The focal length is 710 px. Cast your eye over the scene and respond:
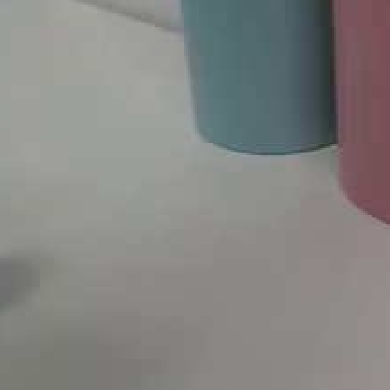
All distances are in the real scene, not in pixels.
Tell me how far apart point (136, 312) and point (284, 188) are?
0.162 m

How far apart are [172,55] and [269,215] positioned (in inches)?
13.58

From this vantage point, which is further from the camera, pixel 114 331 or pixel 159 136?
pixel 159 136

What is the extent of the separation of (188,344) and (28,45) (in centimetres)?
56.9

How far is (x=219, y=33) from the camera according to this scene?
53.6 cm

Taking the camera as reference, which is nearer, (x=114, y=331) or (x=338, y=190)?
(x=114, y=331)

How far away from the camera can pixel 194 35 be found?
565 mm

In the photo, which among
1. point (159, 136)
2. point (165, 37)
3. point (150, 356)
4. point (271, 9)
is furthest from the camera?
point (165, 37)

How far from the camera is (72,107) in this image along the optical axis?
2.294 ft

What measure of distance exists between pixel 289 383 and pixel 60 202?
0.248 metres

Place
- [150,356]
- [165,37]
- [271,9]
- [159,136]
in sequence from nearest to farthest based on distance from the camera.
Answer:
[150,356] < [271,9] < [159,136] < [165,37]

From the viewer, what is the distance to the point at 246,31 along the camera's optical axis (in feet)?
1.714

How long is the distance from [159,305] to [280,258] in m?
0.085

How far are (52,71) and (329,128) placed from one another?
0.350 meters

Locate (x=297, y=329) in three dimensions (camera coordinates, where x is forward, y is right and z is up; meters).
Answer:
(0.405, 0.058, -0.075)

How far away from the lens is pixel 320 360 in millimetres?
383

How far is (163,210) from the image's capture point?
52.4 cm

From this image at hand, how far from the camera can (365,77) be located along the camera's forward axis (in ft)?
1.461

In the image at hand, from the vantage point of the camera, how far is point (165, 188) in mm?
549

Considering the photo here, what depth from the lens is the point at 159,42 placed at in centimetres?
83.4

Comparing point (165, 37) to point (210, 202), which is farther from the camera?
point (165, 37)

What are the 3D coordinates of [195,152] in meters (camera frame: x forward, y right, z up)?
(0.594, 0.001, 0.036)

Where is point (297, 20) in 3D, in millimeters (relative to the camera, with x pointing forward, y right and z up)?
(514, 75, 129)
